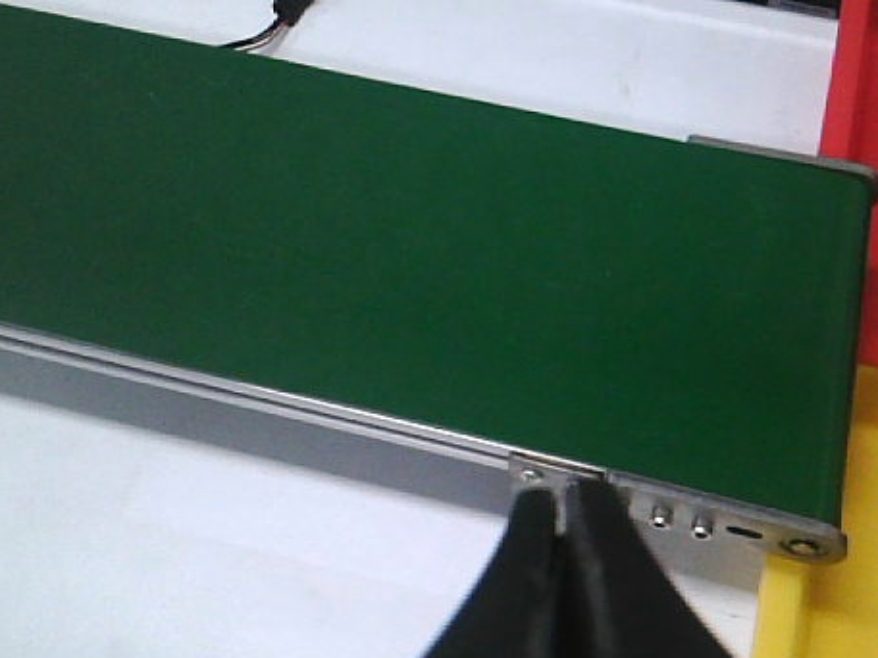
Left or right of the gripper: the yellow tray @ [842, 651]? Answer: Hmm, right.
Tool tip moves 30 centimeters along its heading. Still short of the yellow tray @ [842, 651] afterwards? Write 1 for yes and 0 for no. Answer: 0
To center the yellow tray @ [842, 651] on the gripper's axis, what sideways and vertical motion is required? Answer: It's 9.8 centimeters right and 17.0 centimeters down.
